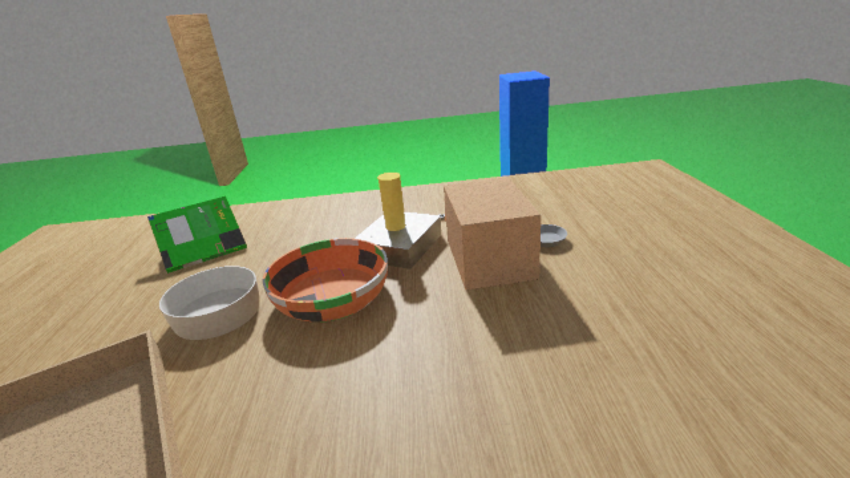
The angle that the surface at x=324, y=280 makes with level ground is 0°.
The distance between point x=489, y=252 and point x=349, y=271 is 17.5 cm.
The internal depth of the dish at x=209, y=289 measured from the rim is 2.8 cm.
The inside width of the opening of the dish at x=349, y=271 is 12.9 cm.
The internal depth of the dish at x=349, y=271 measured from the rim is 3.4 cm.
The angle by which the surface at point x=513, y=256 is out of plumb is 0°.
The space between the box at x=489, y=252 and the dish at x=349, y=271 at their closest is 8.0 cm.
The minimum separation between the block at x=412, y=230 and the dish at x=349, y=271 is 0.9 cm.
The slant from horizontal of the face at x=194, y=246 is 38°.
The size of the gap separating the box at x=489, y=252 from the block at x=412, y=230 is 1.6 cm.
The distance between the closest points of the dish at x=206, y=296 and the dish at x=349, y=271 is 1.0 cm.
